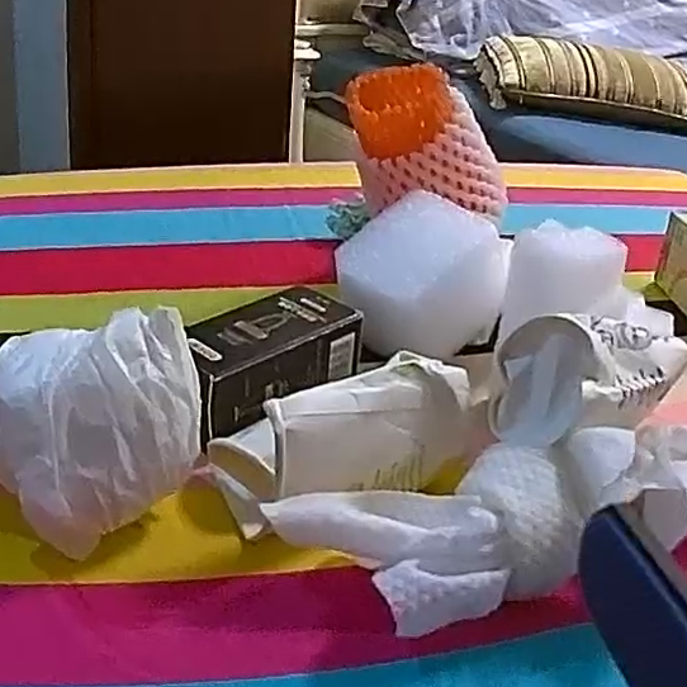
Sliding the white foam block seen at (425, 268) over to the wipe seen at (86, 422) would move it in the image in this vertical direction: down.
From the camera's view, relative to the white foam block seen at (425, 268), the wipe is on the left.
